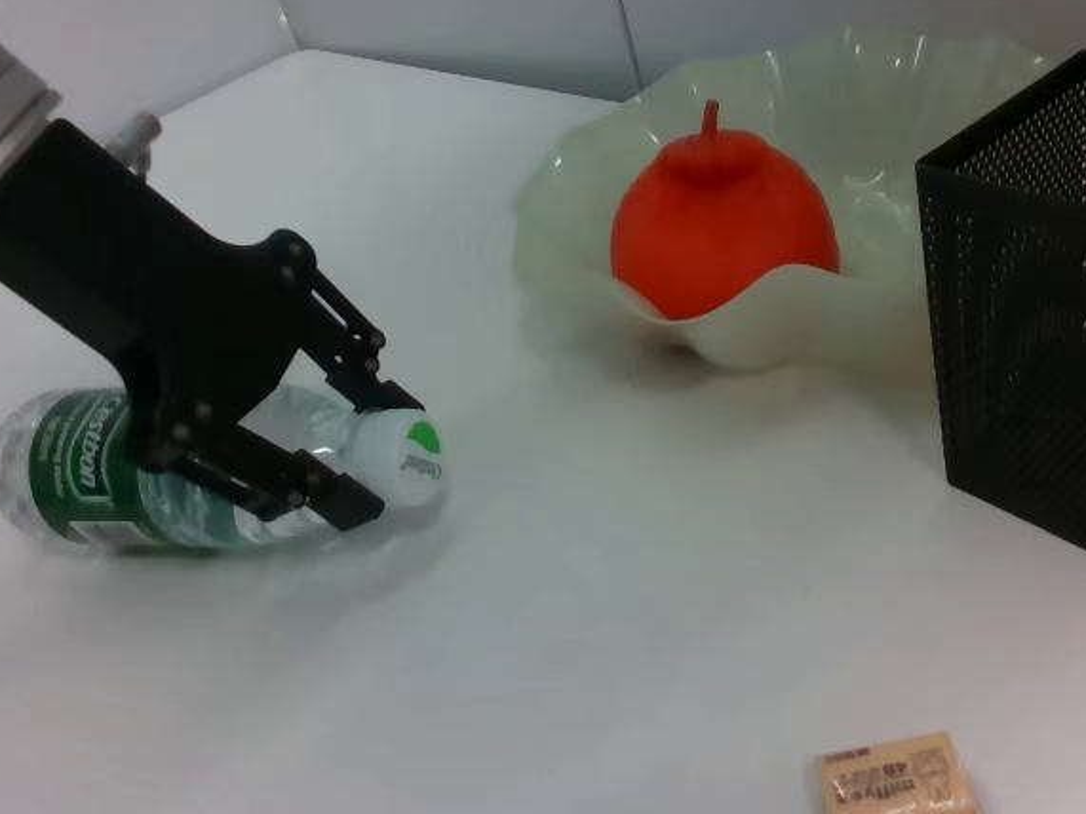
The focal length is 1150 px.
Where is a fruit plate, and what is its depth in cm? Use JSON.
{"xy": [856, 101], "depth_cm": 50.3}
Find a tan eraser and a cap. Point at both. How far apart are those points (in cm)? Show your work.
Tan eraser: at (904, 776), depth ≈ 26.7 cm
Cap: at (396, 461), depth ≈ 38.6 cm
Difference across the image ≈ 14.5 cm
Depth difference = 38.6 - 26.7 = 11.9 cm
Distance = sqrt(difference across the image^2 + depth difference^2) = sqrt(14.5^2 + 11.9^2) = 18.8 cm
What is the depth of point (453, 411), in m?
0.465
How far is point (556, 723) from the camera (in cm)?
32.4
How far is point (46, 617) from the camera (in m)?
0.431
